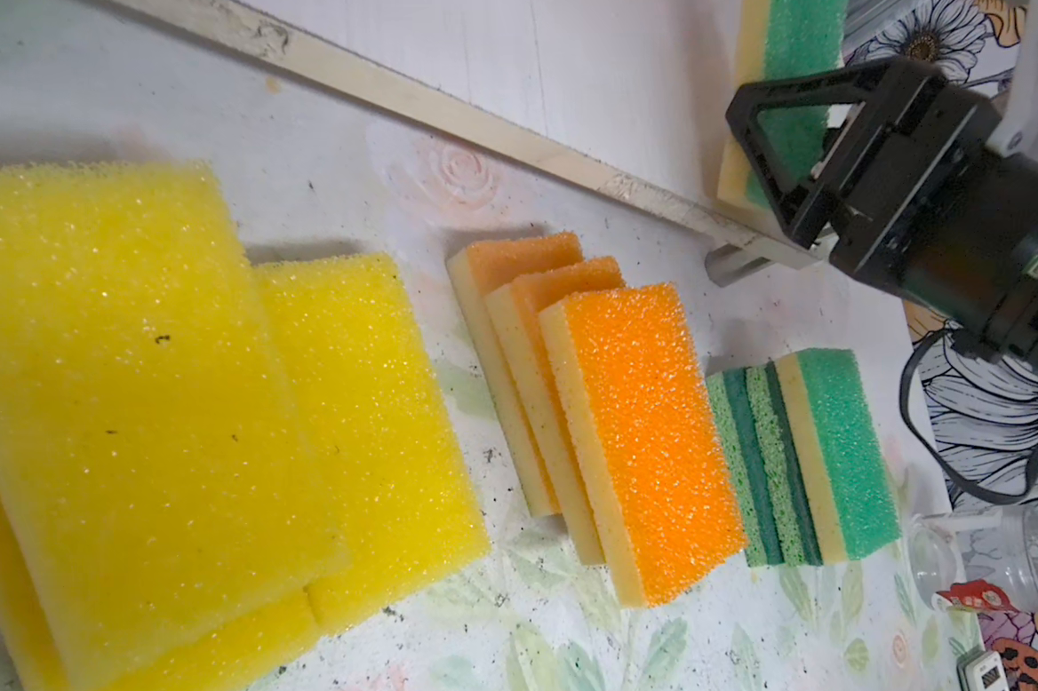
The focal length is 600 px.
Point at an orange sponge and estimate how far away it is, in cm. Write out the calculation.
Pixel: (617, 335)
Endpoints: (604, 290), (686, 588)
Apparent size = √((686 - 604)² + (588 - 290)²) = 309 px
Real size ≈ 11.4 cm
Distance from the camera = focal length × real size / apparent size = 600 × 11.4 / 309 = 22.1 cm
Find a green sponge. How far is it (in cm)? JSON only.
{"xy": [853, 509], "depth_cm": 33.9}
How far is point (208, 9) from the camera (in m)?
0.16
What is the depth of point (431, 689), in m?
0.23
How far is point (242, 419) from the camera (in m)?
0.16
